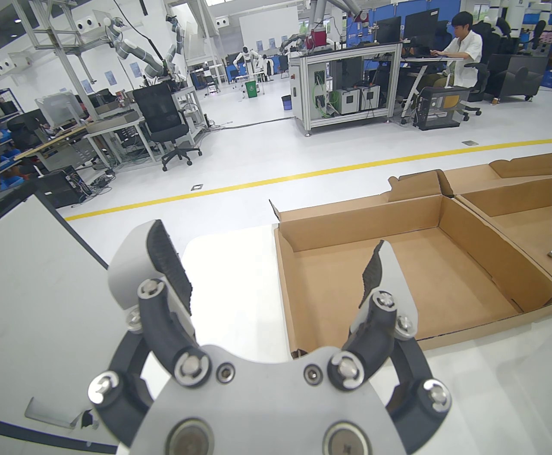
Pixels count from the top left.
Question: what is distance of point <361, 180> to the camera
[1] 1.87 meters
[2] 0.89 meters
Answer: [1] 1.87 meters

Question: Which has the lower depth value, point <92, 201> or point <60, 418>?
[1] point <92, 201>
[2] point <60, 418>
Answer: [2] point <60, 418>

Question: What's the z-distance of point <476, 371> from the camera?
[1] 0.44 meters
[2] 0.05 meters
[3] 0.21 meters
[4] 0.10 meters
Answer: [3] 0.21 meters

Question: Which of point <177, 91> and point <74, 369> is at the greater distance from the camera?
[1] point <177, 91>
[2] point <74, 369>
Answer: [1] point <177, 91>

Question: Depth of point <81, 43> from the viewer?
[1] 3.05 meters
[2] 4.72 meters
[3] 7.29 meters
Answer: [1] 3.05 meters

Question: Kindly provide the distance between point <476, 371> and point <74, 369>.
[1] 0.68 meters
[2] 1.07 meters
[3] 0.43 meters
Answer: [1] 0.68 meters

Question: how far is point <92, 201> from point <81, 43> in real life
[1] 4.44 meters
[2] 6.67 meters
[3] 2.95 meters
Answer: [3] 2.95 meters

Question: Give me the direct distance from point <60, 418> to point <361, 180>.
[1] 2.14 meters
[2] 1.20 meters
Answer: [1] 2.14 meters

